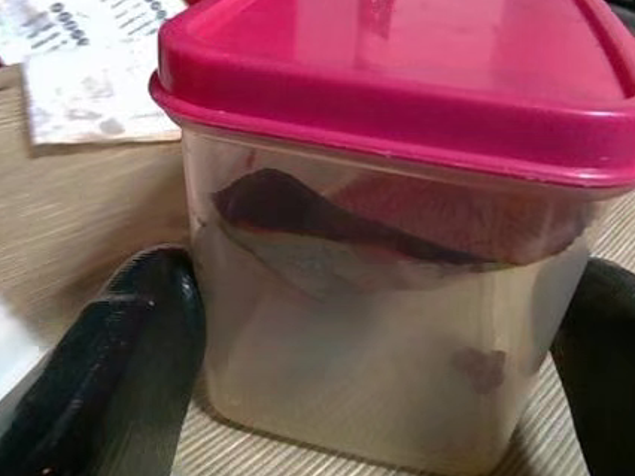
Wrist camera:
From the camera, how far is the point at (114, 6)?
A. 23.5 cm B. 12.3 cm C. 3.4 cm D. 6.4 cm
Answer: A
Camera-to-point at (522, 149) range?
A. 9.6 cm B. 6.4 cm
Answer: B
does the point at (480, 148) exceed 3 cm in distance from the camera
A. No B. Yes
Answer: B
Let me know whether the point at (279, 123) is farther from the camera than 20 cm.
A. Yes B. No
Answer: B
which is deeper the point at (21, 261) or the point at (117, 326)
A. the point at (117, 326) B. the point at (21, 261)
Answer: B
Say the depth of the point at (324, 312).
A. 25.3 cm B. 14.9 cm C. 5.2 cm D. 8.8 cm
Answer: D
